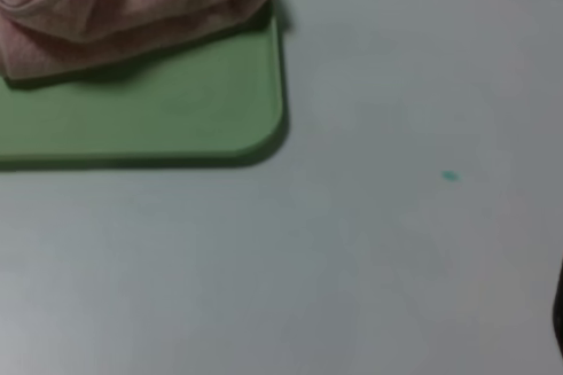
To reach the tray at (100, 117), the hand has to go left.
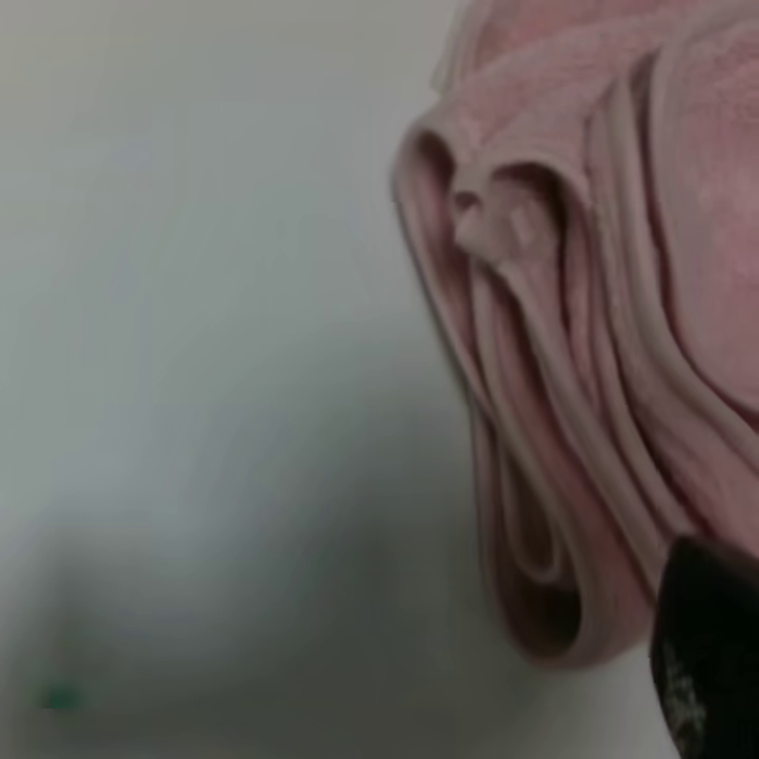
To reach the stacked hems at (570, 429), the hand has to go right.
